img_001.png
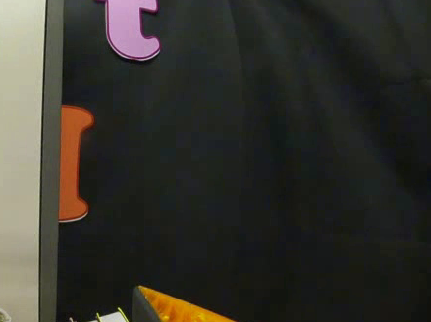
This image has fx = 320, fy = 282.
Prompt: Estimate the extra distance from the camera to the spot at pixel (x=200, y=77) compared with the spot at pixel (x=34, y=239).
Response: 63.8 cm

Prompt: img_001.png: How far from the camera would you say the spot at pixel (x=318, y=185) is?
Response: 81.3 cm

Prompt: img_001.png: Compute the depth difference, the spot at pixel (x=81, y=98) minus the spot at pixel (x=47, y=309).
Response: 43.4 cm

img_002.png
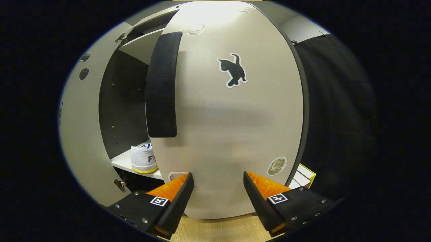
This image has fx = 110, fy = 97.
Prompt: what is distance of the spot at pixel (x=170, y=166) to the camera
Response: 13.9 cm

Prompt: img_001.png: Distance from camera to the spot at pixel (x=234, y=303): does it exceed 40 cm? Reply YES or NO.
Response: YES

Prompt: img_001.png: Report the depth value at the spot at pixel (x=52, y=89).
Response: 22.9 cm

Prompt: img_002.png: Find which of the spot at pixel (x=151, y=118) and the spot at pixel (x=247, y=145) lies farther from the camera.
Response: the spot at pixel (x=247, y=145)

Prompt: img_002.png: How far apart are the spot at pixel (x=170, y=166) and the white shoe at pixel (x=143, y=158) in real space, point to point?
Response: 8.5 cm

